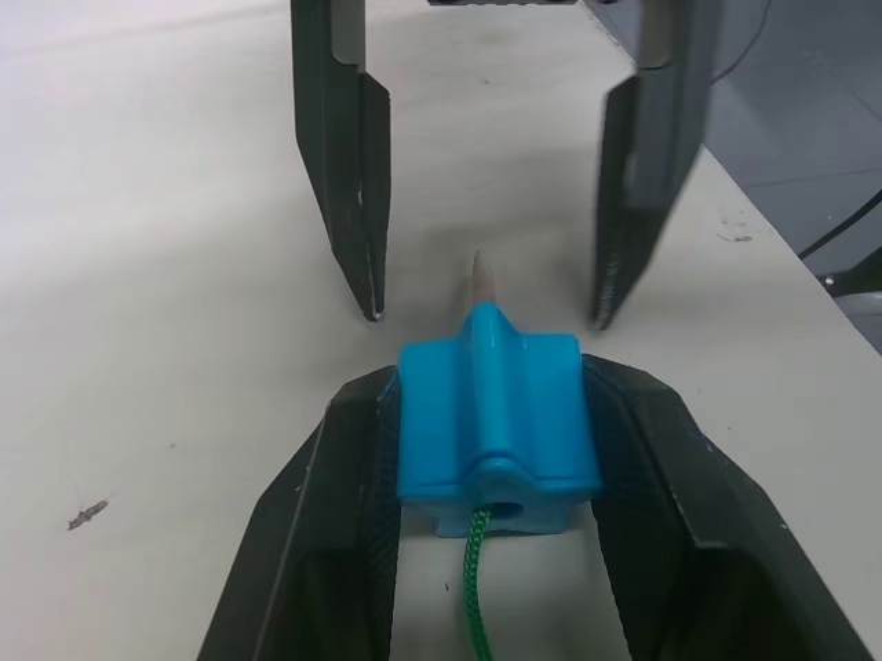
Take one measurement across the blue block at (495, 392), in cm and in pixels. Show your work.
Physical size ≈ 3.8 cm
Edge pixels: (491, 301), (502, 531)
Size in pixels = √((502 − 491)² + (531 − 301)²) = 230 px
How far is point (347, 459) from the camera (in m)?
0.067
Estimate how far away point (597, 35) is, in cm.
18.7
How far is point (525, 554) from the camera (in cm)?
9.2
